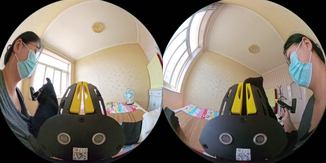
Query: What's the range from the camera to pixel (x=274, y=108)? Use meters. Roughly is fine. Reply in plain English.
Result: Estimated at 2.2 metres.
